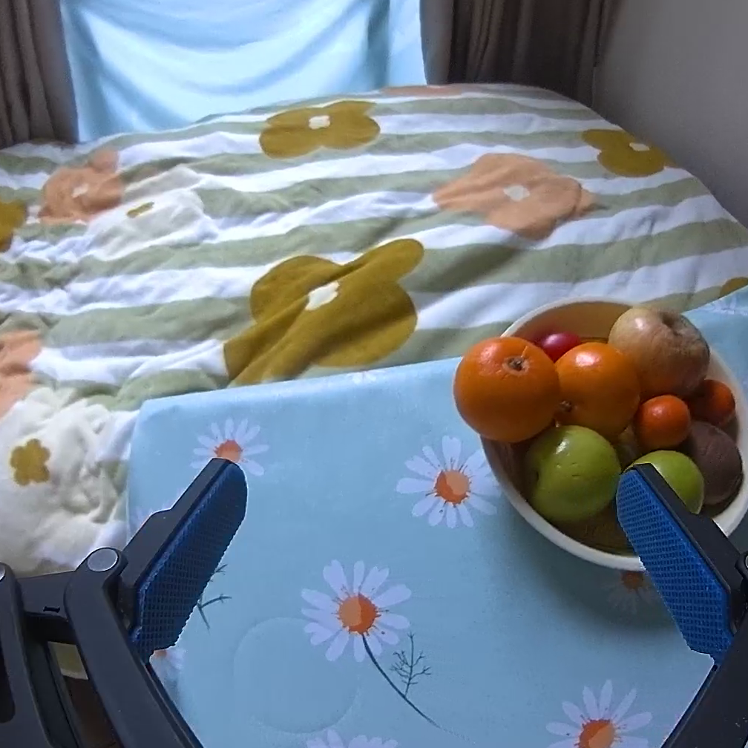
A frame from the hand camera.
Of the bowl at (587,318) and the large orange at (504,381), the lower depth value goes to the large orange.
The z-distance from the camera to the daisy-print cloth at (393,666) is 19 centimeters.
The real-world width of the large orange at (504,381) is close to 5 centimeters.
